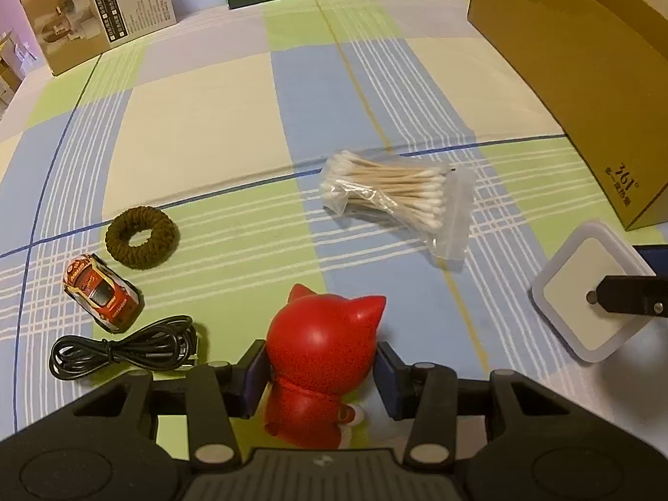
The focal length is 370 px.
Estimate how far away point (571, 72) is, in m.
0.23
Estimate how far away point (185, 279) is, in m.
0.21
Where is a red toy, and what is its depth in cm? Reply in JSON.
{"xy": [321, 343], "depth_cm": 12.7}
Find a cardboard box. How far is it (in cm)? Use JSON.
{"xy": [529, 5], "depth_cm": 25.0}
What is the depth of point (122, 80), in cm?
31.8
